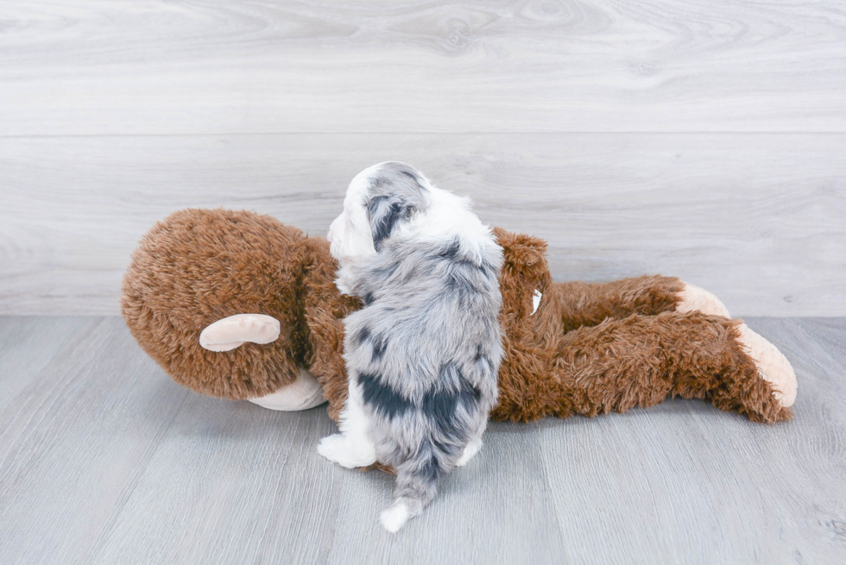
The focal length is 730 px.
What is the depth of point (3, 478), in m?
0.60
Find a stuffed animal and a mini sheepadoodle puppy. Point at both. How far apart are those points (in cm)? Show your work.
Stuffed animal: pixel (551, 329), depth: about 64.7 cm
Mini sheepadoodle puppy: pixel (413, 330), depth: about 54.3 cm
Offset in the image plane: about 12.0 cm
Depth offset = 64.7 - 54.3 = 10.4 cm
Total distance = sqrt(offset in the image plane^2 + depth offset^2) = sqrt(12.0^2 + 10.4^2) = 15.9 cm
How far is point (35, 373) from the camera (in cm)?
73.1
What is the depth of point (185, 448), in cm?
62.7
